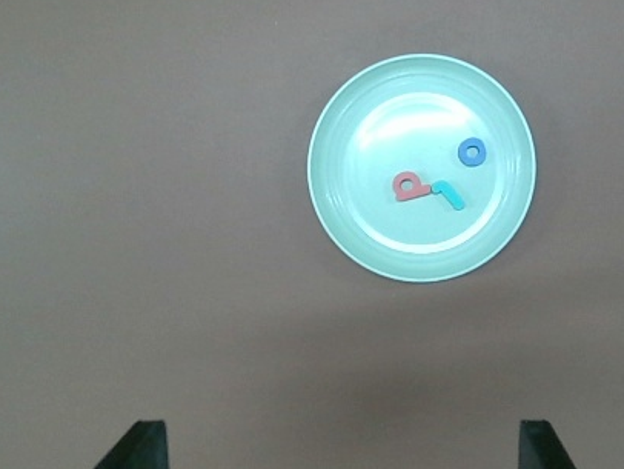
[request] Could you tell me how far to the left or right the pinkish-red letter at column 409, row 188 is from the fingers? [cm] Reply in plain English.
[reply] In the left-right direction, the pinkish-red letter at column 409, row 188 is displaced from the claw by 3.4 cm to the right.
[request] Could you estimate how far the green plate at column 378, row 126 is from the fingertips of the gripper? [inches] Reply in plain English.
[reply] The Euclidean distance from the gripper fingertips to the green plate at column 378, row 126 is 15.6 in.
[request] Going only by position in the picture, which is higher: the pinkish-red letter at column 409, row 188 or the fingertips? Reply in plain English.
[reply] In the picture, the pinkish-red letter at column 409, row 188 appears higher than the fingertips.
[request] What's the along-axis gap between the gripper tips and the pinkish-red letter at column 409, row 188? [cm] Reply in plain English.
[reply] The fingertips would draw level with the pinkish-red letter at column 409, row 188 after a forward move of 38.0 cm.
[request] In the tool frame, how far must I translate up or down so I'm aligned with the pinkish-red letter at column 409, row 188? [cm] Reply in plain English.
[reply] In the gripper frame, the vertical correction needed to align with the pinkish-red letter at column 409, row 188 is 4.7 cm up.
